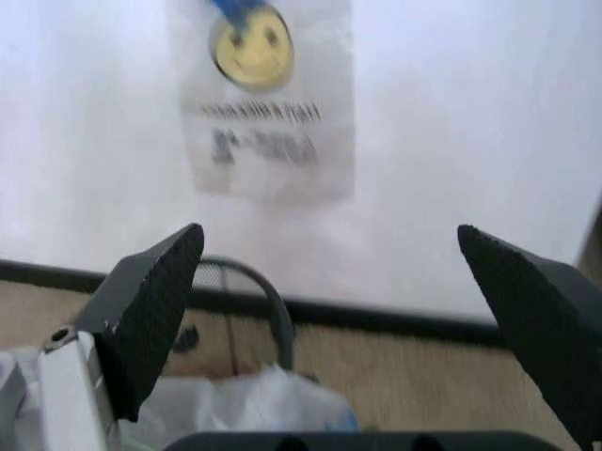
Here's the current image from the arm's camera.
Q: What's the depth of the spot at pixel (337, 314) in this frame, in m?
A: The spot at pixel (337, 314) sits about 0.619 m away.
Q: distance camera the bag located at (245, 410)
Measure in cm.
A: Approximately 21.3 cm.
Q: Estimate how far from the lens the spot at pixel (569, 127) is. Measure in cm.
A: About 41.8 cm from the camera.
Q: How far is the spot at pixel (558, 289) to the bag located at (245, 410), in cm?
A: roughly 18.9 cm
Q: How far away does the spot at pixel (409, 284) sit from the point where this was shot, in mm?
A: 567 mm, roughly.
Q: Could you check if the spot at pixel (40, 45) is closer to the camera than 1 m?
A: Yep.
